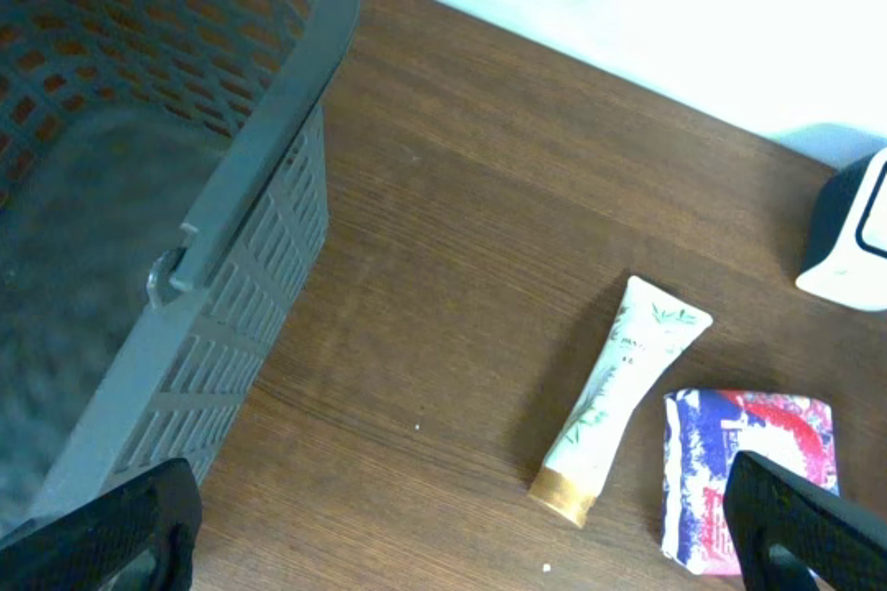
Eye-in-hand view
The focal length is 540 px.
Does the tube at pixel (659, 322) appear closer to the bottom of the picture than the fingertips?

no

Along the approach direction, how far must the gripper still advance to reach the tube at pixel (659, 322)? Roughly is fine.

around 13 inches

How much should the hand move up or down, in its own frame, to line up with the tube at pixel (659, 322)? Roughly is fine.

6 inches down

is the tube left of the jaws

no

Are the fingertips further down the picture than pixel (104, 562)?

no

